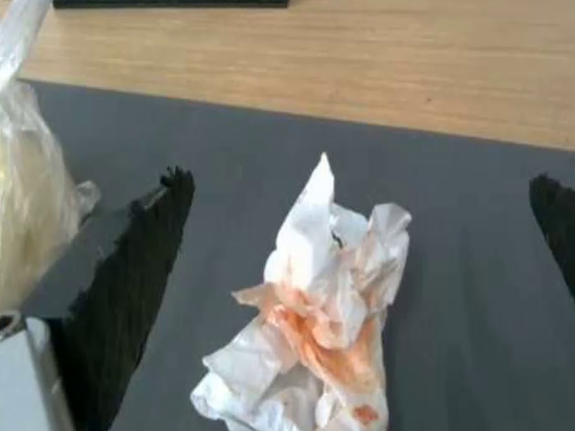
[request] I'd like the distance from the camera to point (295, 112). (in cm) Use a full sentence.
[reply] From the lens, point (295, 112) is about 22.8 cm away.
[request] I'd like the distance from the camera to point (328, 42). (in cm) Use a full sentence.
[reply] From the lens, point (328, 42) is about 27.5 cm away.
[request] I'd like the distance from the camera to point (498, 141). (in cm) Use a full sentence.
[reply] From the lens, point (498, 141) is about 20.2 cm away.
[request] I'd like the distance from the camera to point (209, 92). (in cm) Use a full sentence.
[reply] From the lens, point (209, 92) is about 24.8 cm away.
[request] I'd like the distance from the camera to point (36, 386). (in cm) Use a full sentence.
[reply] From the lens, point (36, 386) is about 6.7 cm away.
[request] I'd like the distance from the camera to point (419, 94). (in cm) Use a full sentence.
[reply] From the lens, point (419, 94) is about 23.3 cm away.
[request] Compute the depth of point (359, 250) in camera coordinates. (in cm) Use a full sentence.
[reply] Seen from the camera, point (359, 250) lies at a depth of 13.4 cm.
